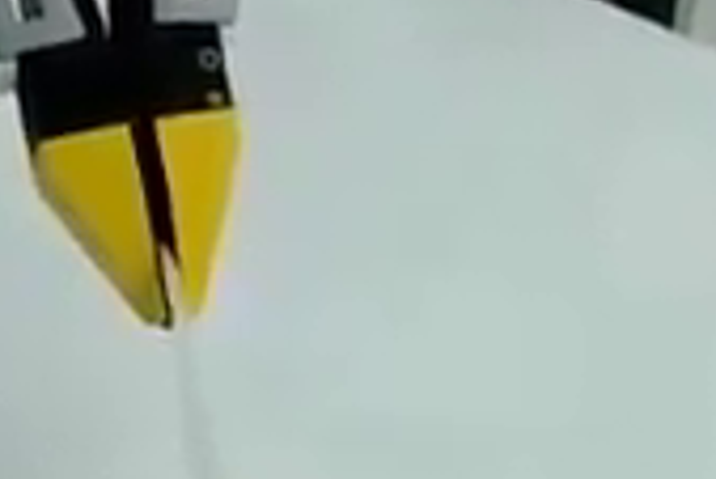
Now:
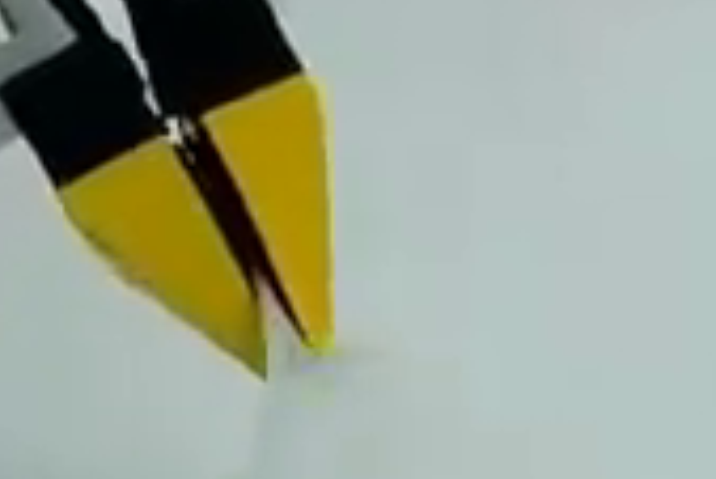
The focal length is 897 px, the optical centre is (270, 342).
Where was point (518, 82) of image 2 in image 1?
[471, 141]
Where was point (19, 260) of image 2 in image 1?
out of view
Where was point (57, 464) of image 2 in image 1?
out of view
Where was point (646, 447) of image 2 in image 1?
out of view
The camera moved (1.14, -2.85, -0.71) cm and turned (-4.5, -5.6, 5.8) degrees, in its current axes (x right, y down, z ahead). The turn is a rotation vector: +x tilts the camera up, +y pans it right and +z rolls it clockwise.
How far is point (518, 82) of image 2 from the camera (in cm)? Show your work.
Same point in image 1: (471, 141)
Lens distortion: too large to triangulate
Estimated depth ~ 66.1 cm
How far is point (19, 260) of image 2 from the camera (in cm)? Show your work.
Same point in image 1: out of view, so can't triangulate
Estimated depth ~ 48.4 cm
